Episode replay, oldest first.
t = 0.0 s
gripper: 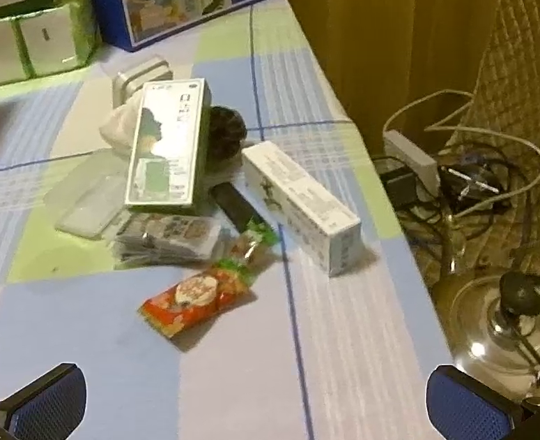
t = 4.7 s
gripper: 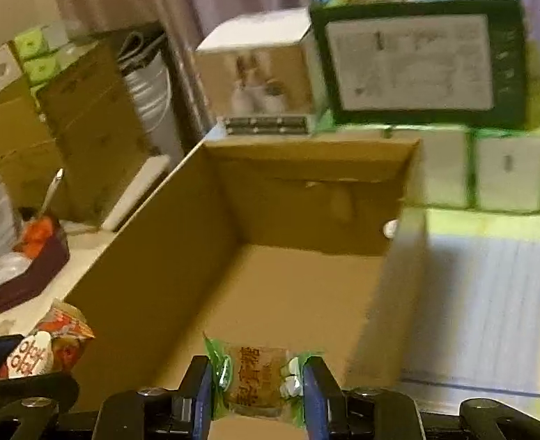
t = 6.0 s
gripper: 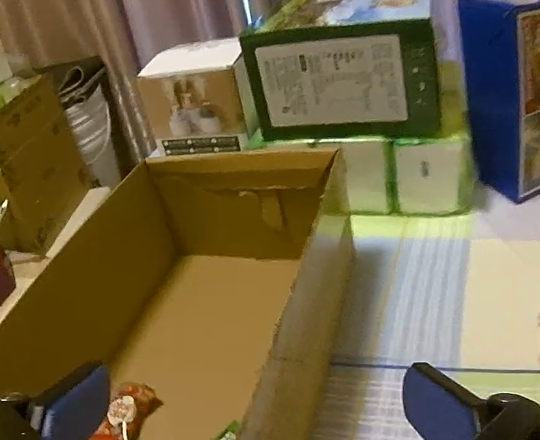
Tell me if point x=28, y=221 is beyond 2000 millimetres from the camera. No.
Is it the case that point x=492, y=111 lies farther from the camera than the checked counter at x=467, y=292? Yes.
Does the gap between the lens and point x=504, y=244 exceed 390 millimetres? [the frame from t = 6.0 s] Yes.
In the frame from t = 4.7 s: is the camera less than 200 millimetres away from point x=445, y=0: No.
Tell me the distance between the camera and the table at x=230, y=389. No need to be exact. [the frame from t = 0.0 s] 298 millimetres.
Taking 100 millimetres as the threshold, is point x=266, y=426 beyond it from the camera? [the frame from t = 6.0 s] Yes.
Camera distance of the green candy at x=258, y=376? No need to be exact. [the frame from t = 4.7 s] The green candy at x=258, y=376 sits about 129 millimetres away.
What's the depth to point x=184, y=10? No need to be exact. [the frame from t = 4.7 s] Somewhere near 1598 millimetres.
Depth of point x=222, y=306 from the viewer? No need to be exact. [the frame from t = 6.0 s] It's roughly 515 millimetres from the lens.
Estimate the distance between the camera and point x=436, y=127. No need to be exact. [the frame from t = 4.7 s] Roughly 483 millimetres.
